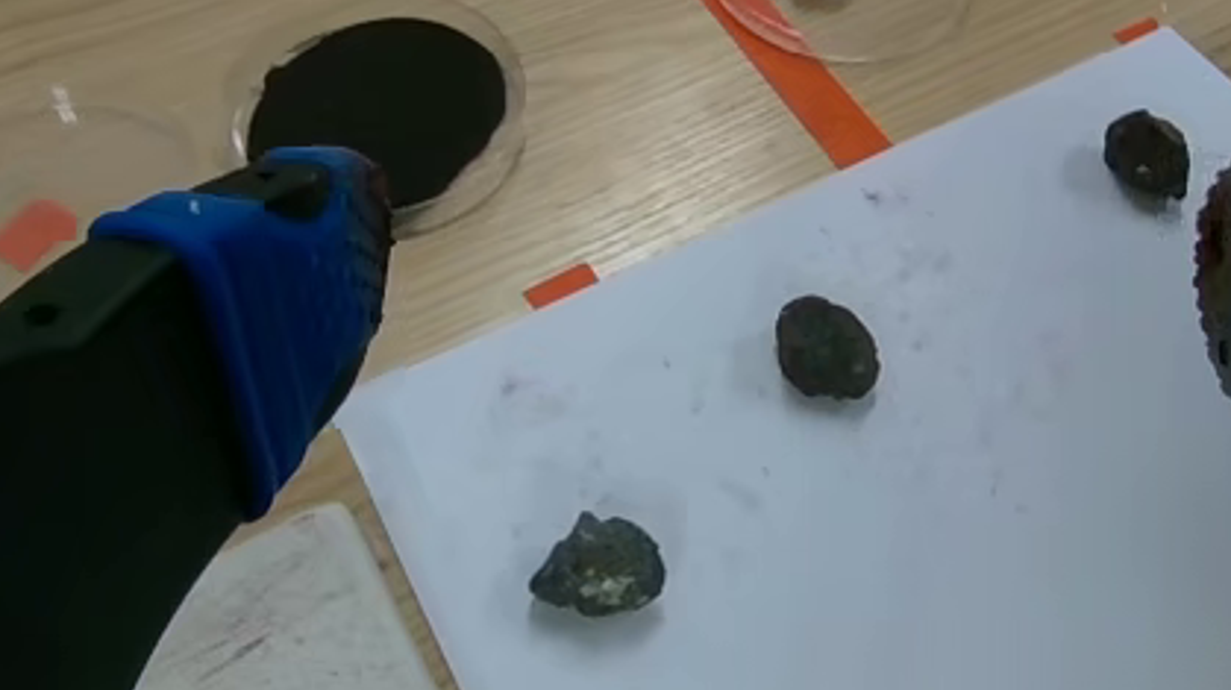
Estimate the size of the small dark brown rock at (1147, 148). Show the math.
True size ≈ 2.4 cm
Endpoints: (1147, 113), (1147, 195)
Size in pixels = 195 − 113 = 82 px
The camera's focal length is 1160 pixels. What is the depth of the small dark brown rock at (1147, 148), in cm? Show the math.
Distance from the camera = focal length × true size / size in pixels = 1160 × 2.4 / 82 = 34.0 cm
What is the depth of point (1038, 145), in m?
0.358
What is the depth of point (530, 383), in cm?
29.8
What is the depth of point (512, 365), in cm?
30.0
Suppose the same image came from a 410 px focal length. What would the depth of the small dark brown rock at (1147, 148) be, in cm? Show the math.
Distance from the camera = focal length × true size / size in pixels = 410 × 2.4 / 82 = 12.0 cm
